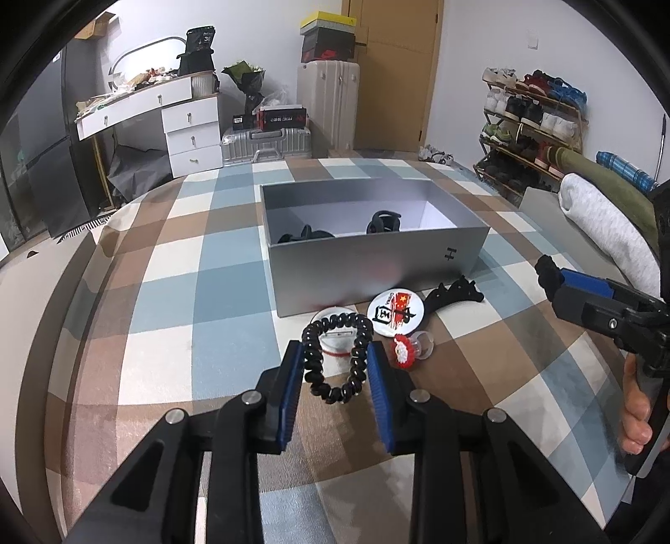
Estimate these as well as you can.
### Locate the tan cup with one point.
This photo doesn't show any tan cup.

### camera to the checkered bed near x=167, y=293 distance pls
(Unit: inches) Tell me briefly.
It's about 7.6 inches away.

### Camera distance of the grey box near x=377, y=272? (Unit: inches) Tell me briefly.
The depth is 7.3 inches.

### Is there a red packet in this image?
nope

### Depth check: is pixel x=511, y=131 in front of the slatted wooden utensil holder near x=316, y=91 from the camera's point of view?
I don't see any slatted wooden utensil holder in this image.

